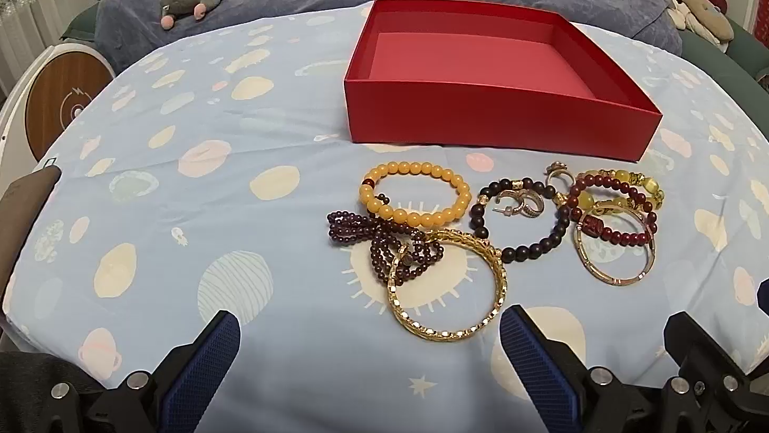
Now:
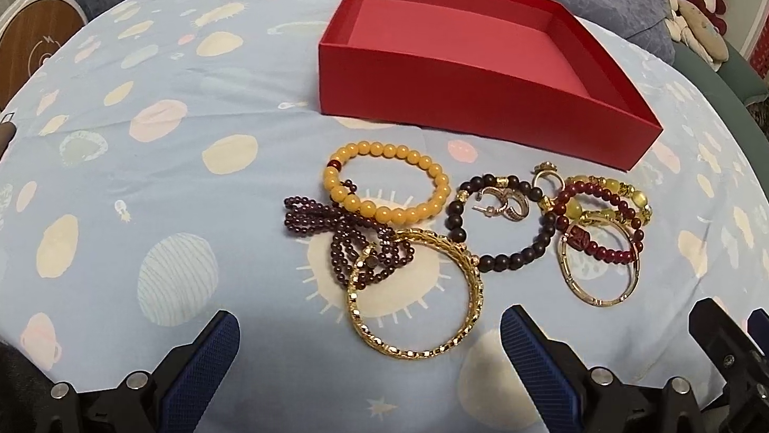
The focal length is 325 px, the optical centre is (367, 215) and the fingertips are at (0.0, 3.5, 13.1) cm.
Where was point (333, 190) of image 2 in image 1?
[368, 203]
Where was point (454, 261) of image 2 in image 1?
[480, 255]
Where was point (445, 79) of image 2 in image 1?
[457, 100]
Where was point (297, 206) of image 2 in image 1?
[339, 219]
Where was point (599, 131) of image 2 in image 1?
[605, 127]
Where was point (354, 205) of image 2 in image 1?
[388, 213]
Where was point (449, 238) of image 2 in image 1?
[473, 235]
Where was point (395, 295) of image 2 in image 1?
[430, 287]
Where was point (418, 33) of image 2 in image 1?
[432, 61]
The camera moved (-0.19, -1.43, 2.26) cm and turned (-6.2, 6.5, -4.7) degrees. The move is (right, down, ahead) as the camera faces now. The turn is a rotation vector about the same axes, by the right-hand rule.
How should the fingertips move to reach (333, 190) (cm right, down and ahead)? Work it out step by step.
Match in image 1: (368, 203)
Lens distortion: small
Without the rotation = (368, 203) rotated by (6.2, -6.5, 4.7) degrees = (333, 166)
Shift in y = 166 - 190 = -24 px
Pixels from centre = 166 - 215 = -49 px
Depth = (focal length * move down - pixels from centre * move ahead) / shift = (325 * (-1.43) - (-49) * 2.26) / (-24) = (-464.75 - (-110.74)) / (-24) = -354.01 / (-24) = 14.8 cm
Right of the camera = (x - centre x) * depth / focal length = (333 - 367) * 14.8 / 325 = -1.5 cm
Down from the camera = (y - centre y) * depth / focal length = (190 - 215) * 14.8 / 325 = -1.1 cm
Offset = (right, down, depth) - fingertips = (-1.5, -1.1, 14.8) - (0.0, 3.5, 13.1) = (-1.5, -4.6, 1.7) cm
Between the fingers? no
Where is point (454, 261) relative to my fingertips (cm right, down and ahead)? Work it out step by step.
Match in image 1: (480, 255)
Lens distortion: small
Without the rotation = (480, 255) rotated by (6.2, -6.5, 4.7) degrees = (437, 226)
Shift in y = 226 - 261 = -35 px
Pixels from centre = 226 - 215 = 11 px
Depth = (focal length * move down - pixels from centre * move ahead) / shift = (325 * (-1.43) - 11 * 2.26) / (-35) = (-464.75 - 24.86) / (-35) = -489.61 / (-35) = 14.0 cm
Right of the camera ≈ 3.9 cm
Down from the camera ≈ 2.1 cm
Offset = (right, down, depth) - fingertips = (3.9, 2.1, 14.0) - (0.0, 3.5, 13.1) = (3.9, -1.4, 0.9) cm
Between the fingers? maybe
